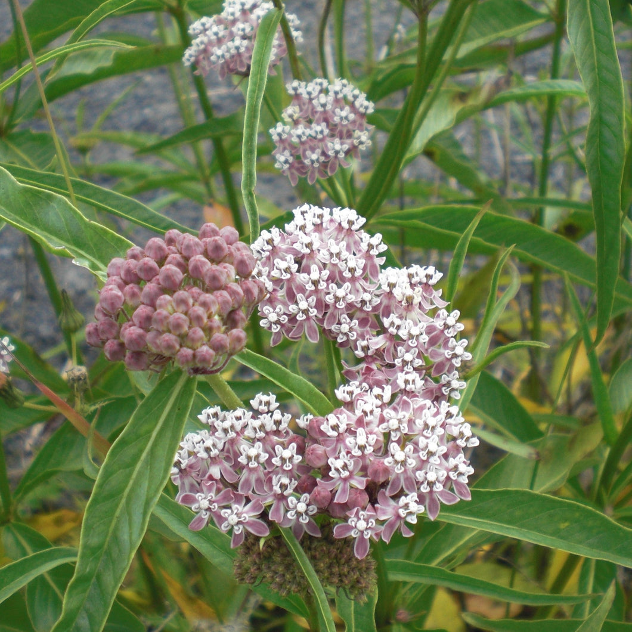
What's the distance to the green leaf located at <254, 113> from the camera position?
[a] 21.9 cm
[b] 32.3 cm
[a]
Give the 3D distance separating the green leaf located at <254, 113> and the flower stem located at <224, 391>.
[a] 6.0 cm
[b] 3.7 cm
[a]
